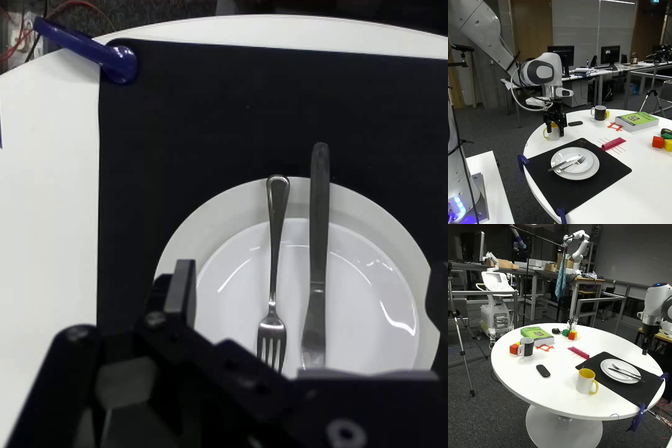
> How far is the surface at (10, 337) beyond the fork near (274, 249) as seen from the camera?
98mm
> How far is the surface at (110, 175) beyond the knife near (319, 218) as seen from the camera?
53mm
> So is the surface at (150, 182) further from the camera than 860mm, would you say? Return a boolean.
False
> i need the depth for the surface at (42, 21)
348mm
